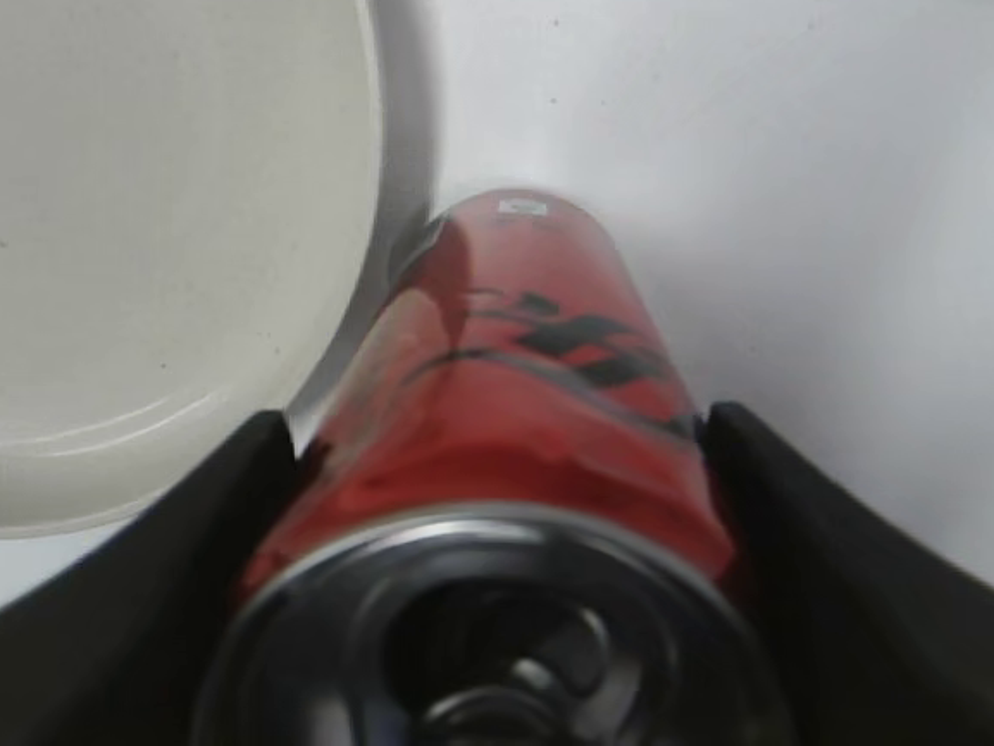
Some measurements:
- Is the plate at <143, 180> to the gripper's left or to its right?
= left
- gripper to the cola at <522, 391> move?? left right up down fwd back
(Unit: inches) No need to be exact. Use signs: + is right and down and forward.
= 0, -1, -1
- Tell me how much farther the gripper must advance to line up with the plate at <143, 180>. (Unit: inches) No need to be exact.
= 4
- In this wrist-cam shot, should you move up or down to point straight at the plate at <143, 180>?
= up
